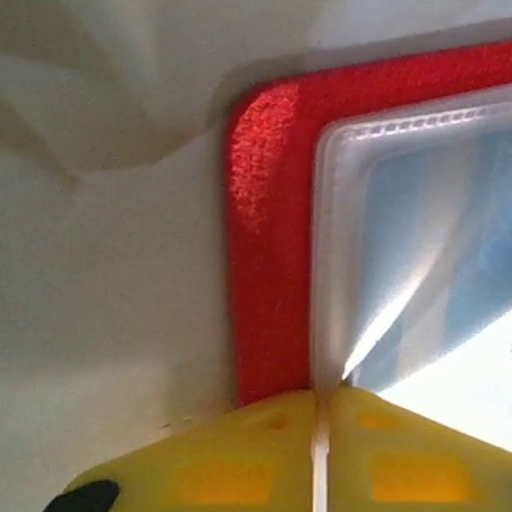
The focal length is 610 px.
Shift the hand to face the red card: how much over and up or down? 0.2 inches left / 2.0 inches up
